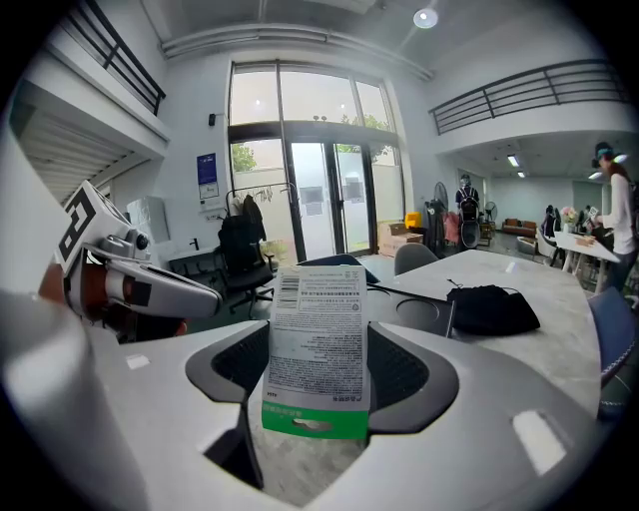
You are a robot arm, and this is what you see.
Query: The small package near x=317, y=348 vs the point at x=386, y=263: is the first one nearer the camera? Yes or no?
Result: yes
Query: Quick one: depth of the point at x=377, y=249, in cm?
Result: 308.1 cm
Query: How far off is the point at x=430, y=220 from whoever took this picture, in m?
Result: 2.642 m
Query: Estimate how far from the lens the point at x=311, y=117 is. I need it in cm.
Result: 223.8 cm
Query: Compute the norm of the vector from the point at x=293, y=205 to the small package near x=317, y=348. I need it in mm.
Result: 2564 mm
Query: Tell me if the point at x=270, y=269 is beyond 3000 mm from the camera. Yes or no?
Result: no
